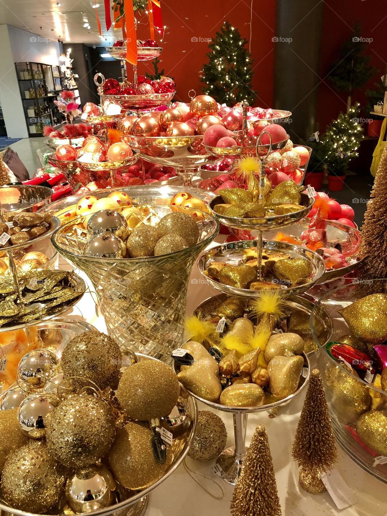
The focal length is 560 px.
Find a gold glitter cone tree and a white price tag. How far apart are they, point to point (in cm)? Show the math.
Gold glitter cone tree: at (315, 437), depth ≈ 84.6 cm
White price tag: at (338, 489), depth ≈ 87.4 cm
Difference in the image plane ≈ 9.9 cm
Depth difference = 87.4 − 84.6 = 2.8 cm
Total distance = √(difference in the image plane² + depth difference²) = √(9.9² + 2.8²) = 10.3 cm
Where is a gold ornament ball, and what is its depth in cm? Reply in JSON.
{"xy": [80, 431], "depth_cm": 70.0}
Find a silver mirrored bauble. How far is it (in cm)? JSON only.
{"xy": [90, 489], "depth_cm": 71.2}
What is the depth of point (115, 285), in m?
0.99
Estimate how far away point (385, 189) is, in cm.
106.5
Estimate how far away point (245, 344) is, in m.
0.95
